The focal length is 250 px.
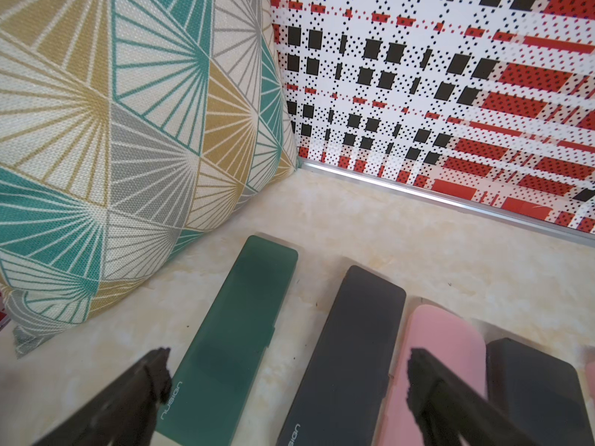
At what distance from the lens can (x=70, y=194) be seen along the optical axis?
167 mm

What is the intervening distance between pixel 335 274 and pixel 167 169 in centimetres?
22.2

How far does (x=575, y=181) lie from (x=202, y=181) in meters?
0.524

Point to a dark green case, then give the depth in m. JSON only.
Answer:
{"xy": [233, 340], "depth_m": 0.245}

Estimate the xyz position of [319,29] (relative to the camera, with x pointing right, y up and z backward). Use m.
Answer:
(0.029, 0.244, -0.337)

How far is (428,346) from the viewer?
264 millimetres

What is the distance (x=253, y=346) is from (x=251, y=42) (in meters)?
0.272

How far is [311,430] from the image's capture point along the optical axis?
20.9cm

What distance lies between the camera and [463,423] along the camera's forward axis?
0.226 feet

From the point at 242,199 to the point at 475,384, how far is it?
0.296 meters

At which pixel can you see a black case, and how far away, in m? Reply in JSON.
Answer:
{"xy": [349, 358], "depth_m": 0.244}

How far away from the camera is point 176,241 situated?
0.259 meters

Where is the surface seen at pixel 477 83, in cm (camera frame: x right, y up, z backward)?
(23.1, 17.0, -33.4)

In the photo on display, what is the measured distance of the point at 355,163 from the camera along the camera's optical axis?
0.472 meters

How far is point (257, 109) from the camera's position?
0.849 feet

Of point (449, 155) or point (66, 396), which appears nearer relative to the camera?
point (66, 396)

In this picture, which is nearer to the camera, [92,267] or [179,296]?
[92,267]

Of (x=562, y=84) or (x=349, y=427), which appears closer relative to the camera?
(x=349, y=427)

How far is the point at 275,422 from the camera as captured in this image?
9.04 inches
